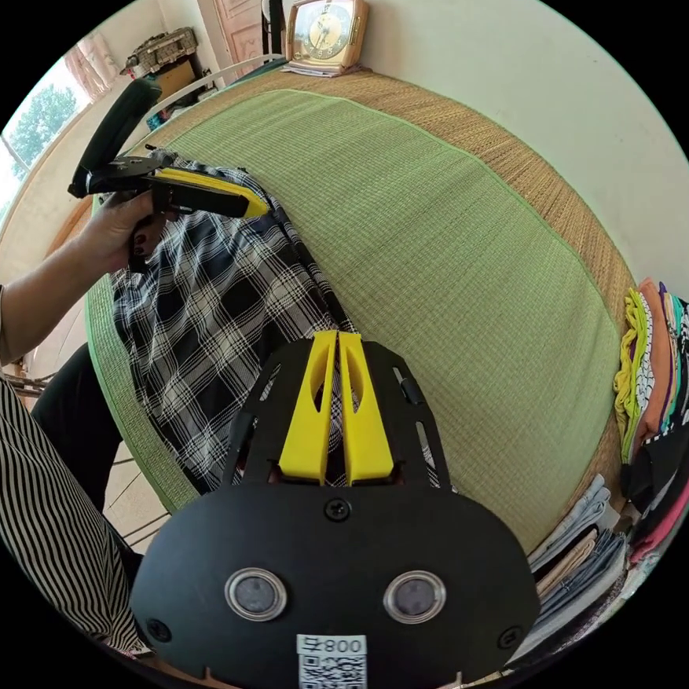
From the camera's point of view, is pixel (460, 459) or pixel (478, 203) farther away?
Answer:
Pixel (478, 203).
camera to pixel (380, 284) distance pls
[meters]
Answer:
0.231 meters.
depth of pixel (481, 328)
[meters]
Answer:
0.224 meters.
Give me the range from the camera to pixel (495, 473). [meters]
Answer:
0.196 meters.
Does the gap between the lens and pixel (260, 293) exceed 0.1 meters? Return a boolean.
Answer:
True
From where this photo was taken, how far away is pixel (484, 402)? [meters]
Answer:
0.210 meters.
